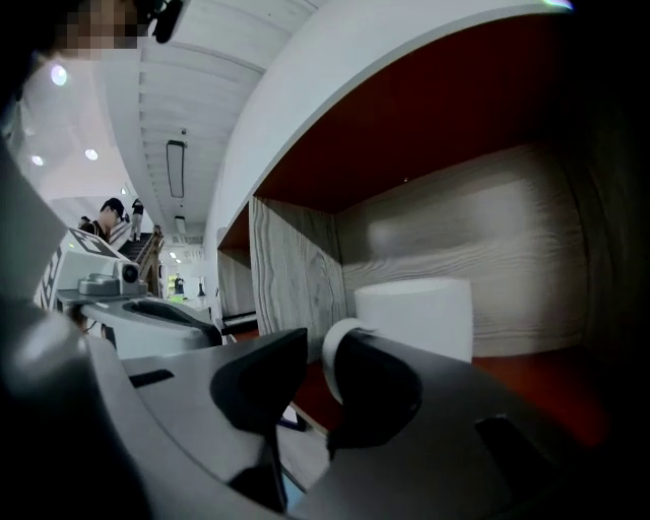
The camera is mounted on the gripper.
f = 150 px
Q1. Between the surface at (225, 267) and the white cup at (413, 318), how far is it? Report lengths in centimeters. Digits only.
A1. 44.4

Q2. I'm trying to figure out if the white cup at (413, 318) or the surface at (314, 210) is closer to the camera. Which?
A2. white cup at (413, 318)

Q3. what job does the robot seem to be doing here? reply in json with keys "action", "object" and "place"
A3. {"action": "picking up or putting down", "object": "white mug", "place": "shelf compartment"}

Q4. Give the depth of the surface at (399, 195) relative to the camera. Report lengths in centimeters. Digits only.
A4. 16.8

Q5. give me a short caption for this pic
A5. gripper at a wood-grain shelf

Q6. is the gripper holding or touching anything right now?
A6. yes, it looks like it has the handle of a white mug between its jaws.

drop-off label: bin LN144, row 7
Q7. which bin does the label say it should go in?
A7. it should go in bin LN144.

